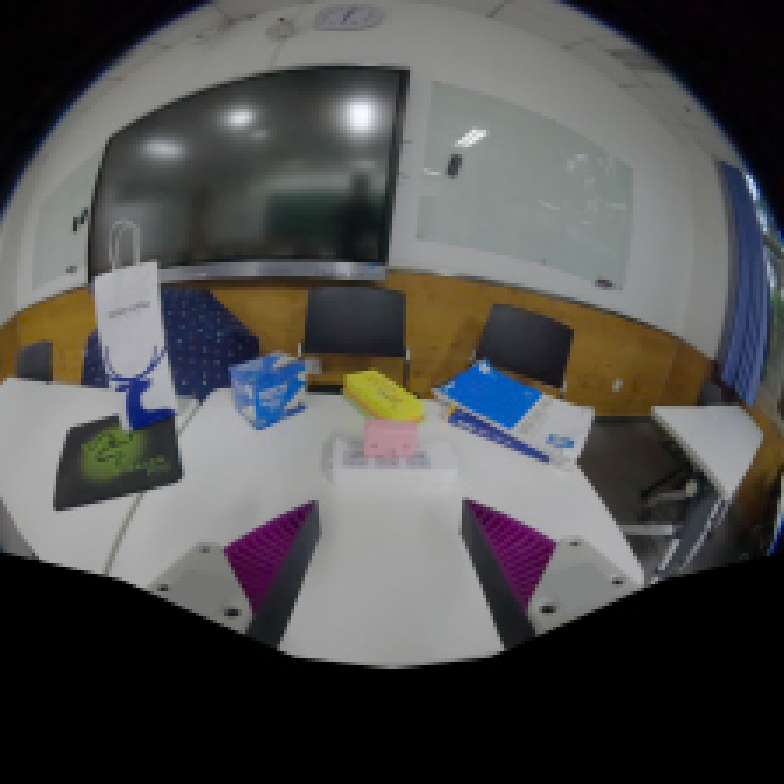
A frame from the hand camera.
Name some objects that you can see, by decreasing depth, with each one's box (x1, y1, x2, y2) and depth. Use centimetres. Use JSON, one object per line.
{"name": "black chair", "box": [472, 304, 574, 396], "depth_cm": 132.8}
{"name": "black chair", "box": [298, 287, 410, 388], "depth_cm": 125.8}
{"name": "whiteboard", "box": [416, 80, 634, 290], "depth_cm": 121.8}
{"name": "blue book", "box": [434, 360, 542, 430], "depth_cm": 62.5}
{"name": "yellow box", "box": [343, 371, 424, 424], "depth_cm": 56.7}
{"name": "blue book", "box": [444, 406, 550, 462], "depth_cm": 55.8}
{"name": "blue and white box", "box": [228, 354, 304, 430], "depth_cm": 45.9}
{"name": "pink block", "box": [364, 420, 416, 458], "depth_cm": 39.2}

